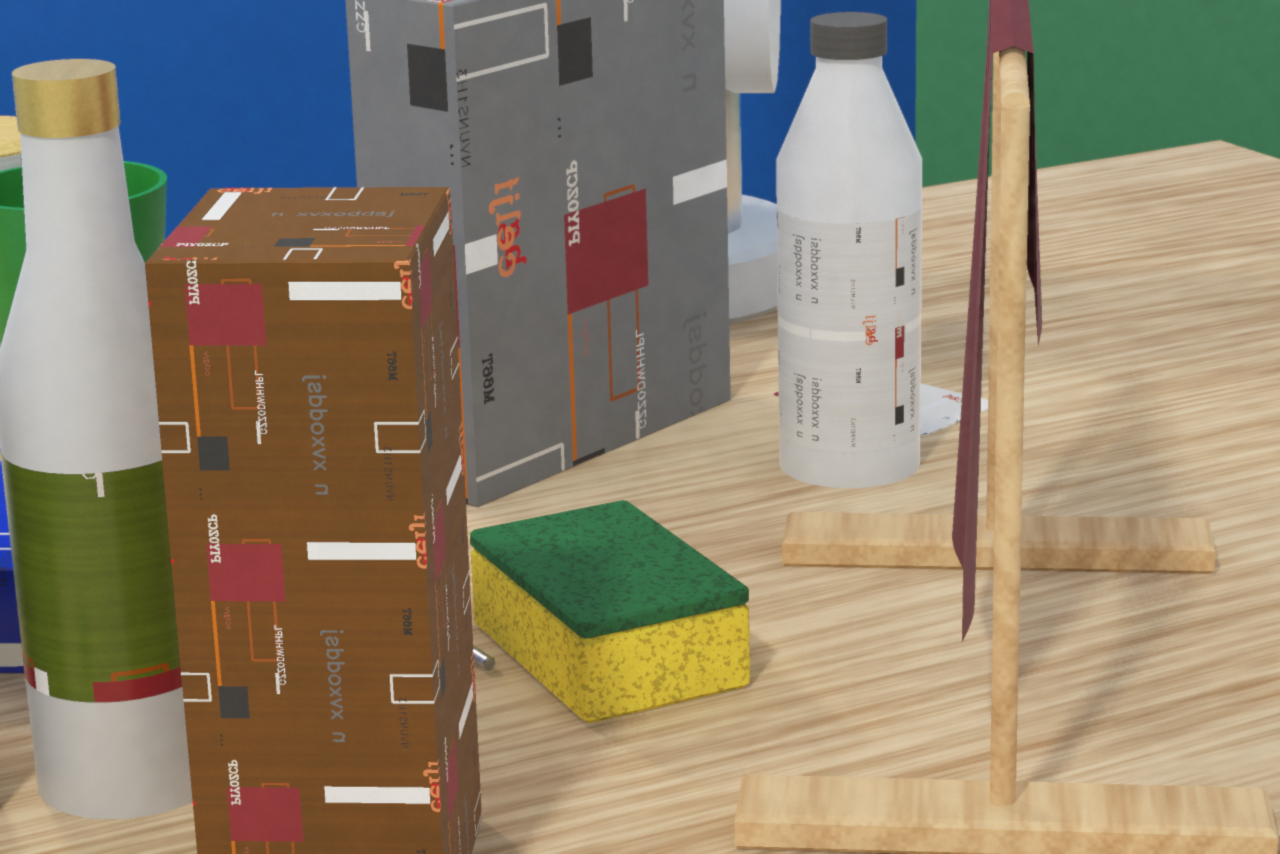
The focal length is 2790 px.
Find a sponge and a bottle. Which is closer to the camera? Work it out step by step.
Sponge: pixel (610, 609), depth ≈ 92.3 cm
Bottle: pixel (849, 269), depth ≈ 109.7 cm
Compare the depths: 92.3 < 109.7
Answer: sponge
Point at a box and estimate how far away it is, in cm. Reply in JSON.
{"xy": [318, 519], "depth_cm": 75.2}
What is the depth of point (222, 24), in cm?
174.2
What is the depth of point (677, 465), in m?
1.158
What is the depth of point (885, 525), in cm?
105.6
